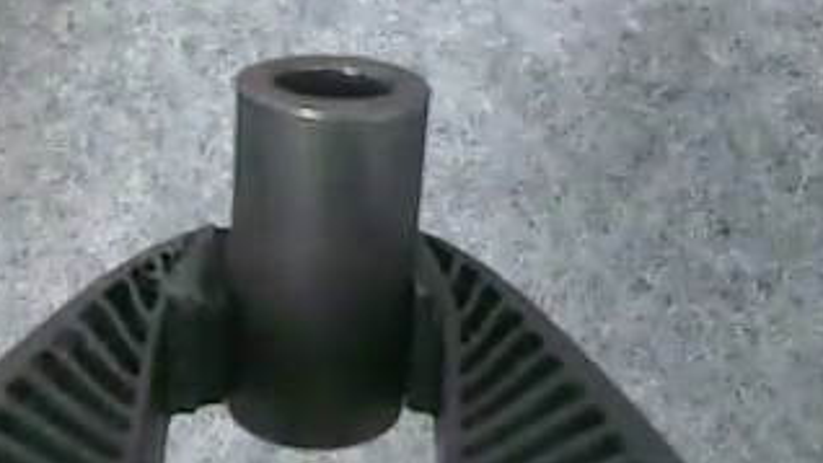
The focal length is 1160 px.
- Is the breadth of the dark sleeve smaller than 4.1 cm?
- Yep.
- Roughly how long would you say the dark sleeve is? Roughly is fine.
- 4 cm.
